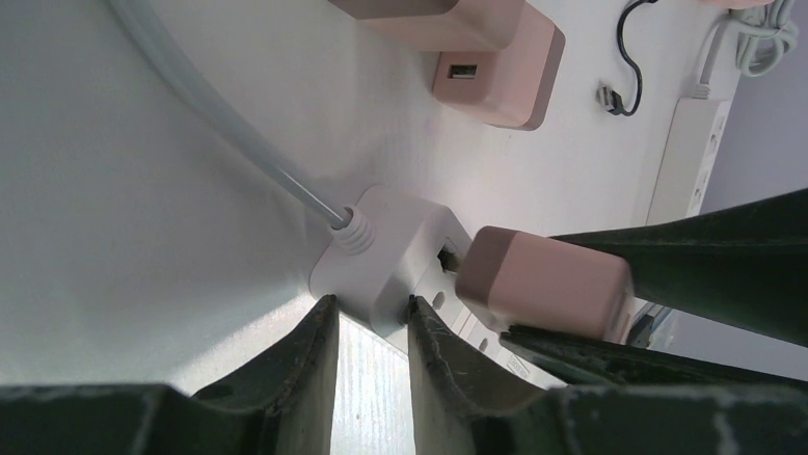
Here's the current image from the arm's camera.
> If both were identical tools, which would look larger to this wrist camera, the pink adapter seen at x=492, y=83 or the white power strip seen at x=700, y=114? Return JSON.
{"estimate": "the pink adapter"}
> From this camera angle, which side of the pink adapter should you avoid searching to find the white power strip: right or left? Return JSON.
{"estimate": "left"}
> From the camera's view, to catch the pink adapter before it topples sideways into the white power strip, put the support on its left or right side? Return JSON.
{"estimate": "right"}
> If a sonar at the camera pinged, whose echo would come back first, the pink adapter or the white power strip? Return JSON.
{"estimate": "the pink adapter"}
